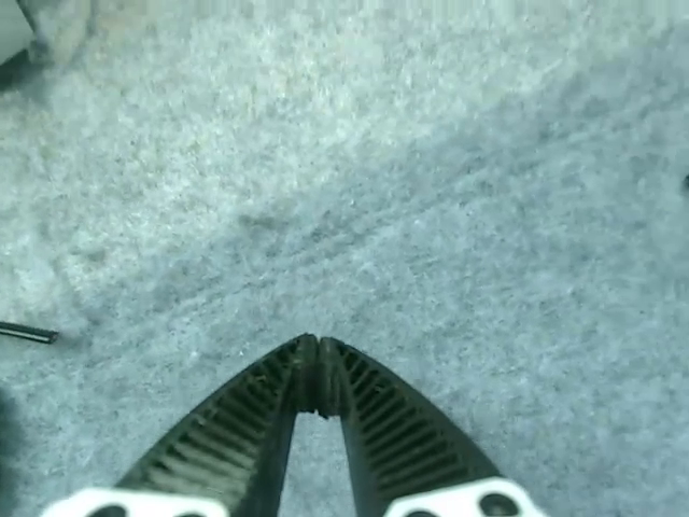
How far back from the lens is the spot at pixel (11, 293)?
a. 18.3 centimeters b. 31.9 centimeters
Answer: a
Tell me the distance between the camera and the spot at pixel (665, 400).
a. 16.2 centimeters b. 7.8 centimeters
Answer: a
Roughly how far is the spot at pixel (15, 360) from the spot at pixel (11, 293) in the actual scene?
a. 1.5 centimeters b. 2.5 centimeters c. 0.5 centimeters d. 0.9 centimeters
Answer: b
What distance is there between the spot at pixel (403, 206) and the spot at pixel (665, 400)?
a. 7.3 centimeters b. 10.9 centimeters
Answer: b
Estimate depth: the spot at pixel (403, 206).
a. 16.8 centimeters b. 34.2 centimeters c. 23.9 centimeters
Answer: a
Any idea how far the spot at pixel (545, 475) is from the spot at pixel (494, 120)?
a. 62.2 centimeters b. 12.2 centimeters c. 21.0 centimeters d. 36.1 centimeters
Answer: b
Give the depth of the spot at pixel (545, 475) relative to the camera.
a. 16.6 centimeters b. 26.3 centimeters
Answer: a
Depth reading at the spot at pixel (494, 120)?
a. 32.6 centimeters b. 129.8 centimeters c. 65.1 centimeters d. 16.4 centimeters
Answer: d
